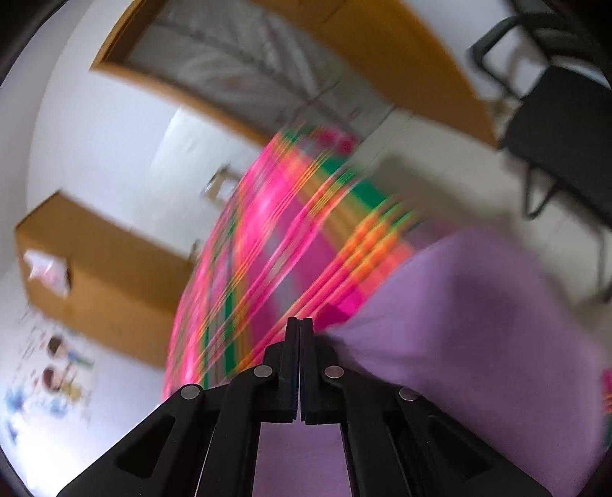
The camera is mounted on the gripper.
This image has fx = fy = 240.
Out of the surface at 422,135 and the surface at 342,172, closest to the camera is the surface at 342,172.
Looking through the camera, the surface at 107,312 is about 107 centimeters away.
Seen from the camera, the surface at 224,291 lies at a depth of 33 centimeters.
With the surface at 202,424 set to zero depth, the surface at 366,242 sits at 8 centimeters.
The estimated depth of the surface at 374,408 from the camera is 6 centimeters.
